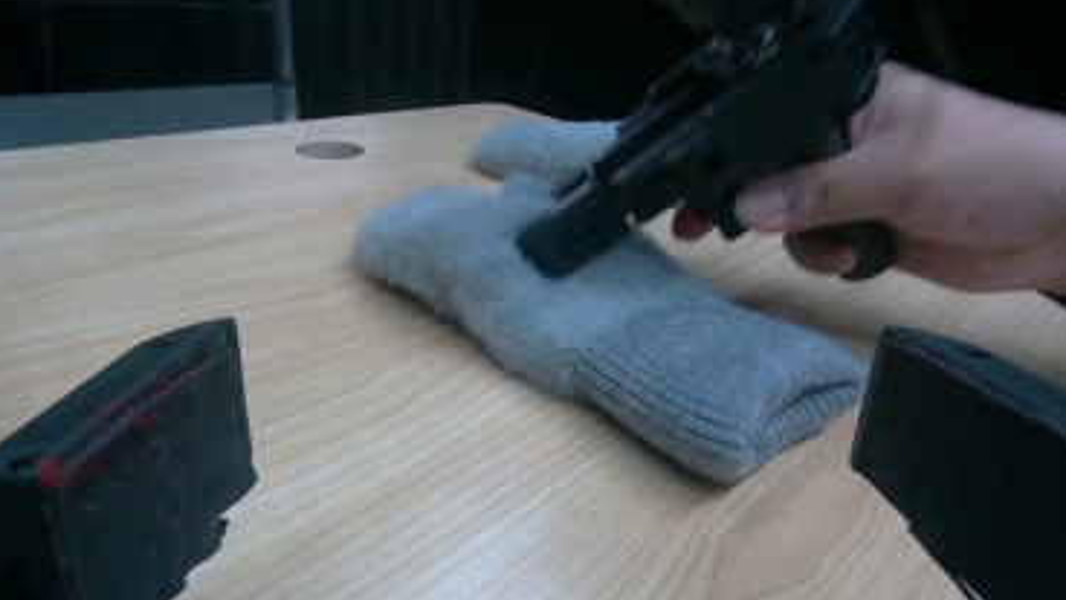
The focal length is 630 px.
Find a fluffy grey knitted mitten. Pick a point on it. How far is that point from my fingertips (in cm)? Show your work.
Where the fingertips would meet: at (549, 360), depth ≈ 11.2 cm
Fluffy grey knitted mitten: at (621, 337), depth ≈ 21.0 cm
Forward = object depth − fingertip depth = 21.0 − 11.2 = 9.8 cm
Right of the fingertips ≈ 3.3 cm
Down from the fingertips ≈ -0.2 cm
Total distance = √(forward² + right² + down²) = √(9.8² + 3.3² + (-0.2)²) = 10.3 cm
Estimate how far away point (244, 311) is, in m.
0.256
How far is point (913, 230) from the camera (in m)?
0.223
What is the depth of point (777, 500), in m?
0.187
